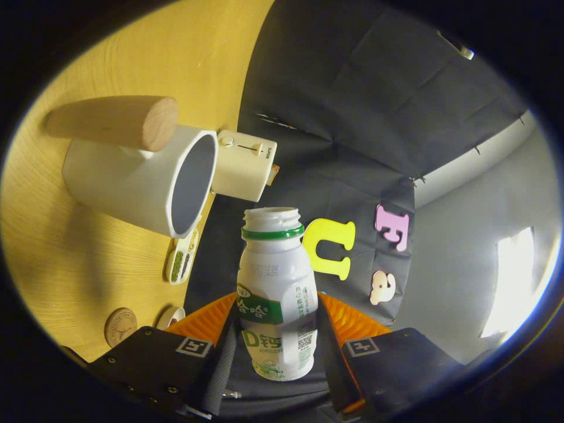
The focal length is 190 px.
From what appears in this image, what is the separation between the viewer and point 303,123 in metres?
0.863

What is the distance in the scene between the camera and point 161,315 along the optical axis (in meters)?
0.274

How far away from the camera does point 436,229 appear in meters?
1.255

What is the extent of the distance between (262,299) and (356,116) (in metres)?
0.960

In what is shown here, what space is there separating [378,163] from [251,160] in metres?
0.936

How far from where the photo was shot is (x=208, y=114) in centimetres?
33.0

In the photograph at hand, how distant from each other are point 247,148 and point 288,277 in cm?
38.8

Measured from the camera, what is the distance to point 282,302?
9.6 cm

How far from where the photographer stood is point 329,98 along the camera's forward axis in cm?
69.9

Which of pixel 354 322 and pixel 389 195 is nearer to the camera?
pixel 354 322

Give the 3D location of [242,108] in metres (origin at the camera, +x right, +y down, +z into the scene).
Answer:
(-0.191, -0.589, 0.814)

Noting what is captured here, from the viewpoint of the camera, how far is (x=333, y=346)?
2.69 inches

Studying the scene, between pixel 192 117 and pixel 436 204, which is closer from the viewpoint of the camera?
pixel 192 117

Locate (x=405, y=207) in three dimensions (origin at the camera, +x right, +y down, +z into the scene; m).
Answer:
(0.767, -0.035, 1.027)

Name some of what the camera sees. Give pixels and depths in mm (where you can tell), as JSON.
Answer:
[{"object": "small white plastic bottle", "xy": [277, 299], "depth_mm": 96}, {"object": "small cream box", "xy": [244, 165], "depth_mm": 415}, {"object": "white cup", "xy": [147, 182], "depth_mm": 73}, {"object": "yellow wooden table", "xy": [77, 258]}]

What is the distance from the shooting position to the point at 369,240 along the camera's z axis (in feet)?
2.948

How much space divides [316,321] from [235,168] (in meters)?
0.387

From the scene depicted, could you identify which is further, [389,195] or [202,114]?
[389,195]
